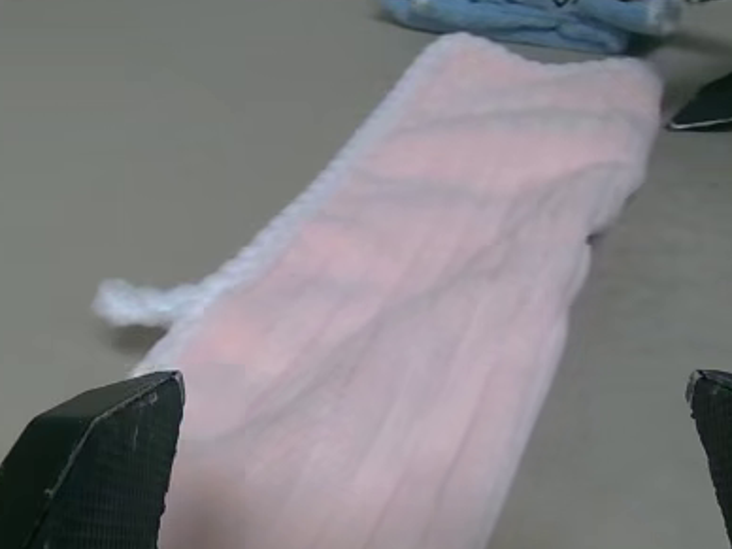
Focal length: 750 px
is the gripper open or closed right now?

it's open

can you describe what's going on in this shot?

a soft pink cloth with a white edge is laid out on a plain greyish surface, with a few wrinkles across it. part of something blue shows at the top, and dark gripper fingers poke in from the sides. the picture is a bit blurry.

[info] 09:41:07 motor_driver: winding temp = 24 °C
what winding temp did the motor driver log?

it logged a winding temp of 24 °c.

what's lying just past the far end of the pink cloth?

a bunched-up blue item is next to the far end of the pink cloth.

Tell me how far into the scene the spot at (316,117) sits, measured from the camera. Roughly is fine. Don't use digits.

Three hundred fifty-eight millimetres

